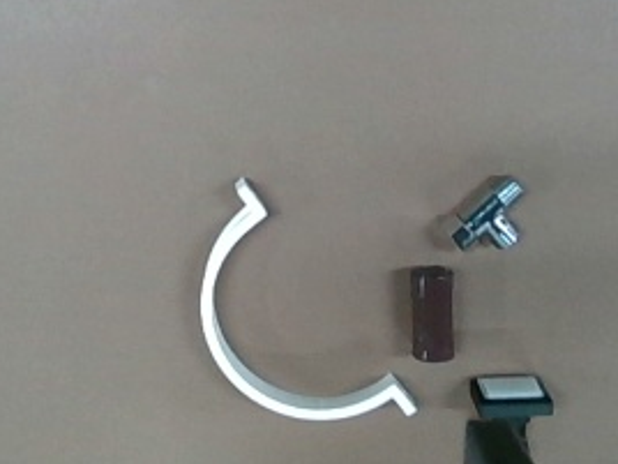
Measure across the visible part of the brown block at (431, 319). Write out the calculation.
True size ≈ 6.5 cm
Edge pixels: (430, 266), (433, 360)
Size in pixels = √((433 - 430)² + (360 - 266)²) = 94 px
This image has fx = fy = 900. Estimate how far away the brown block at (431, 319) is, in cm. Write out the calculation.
Distance = focal length × true size / size in pixels = 900 × 6.5 / 94 = 62.2 cm
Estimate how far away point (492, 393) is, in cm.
61.3
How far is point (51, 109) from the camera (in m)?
0.62
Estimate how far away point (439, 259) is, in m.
0.63
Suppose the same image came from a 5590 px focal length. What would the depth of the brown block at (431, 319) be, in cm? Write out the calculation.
Distance = focal length × true size / size in pixels = 5590 × 6.5 / 94 = 386.5 cm
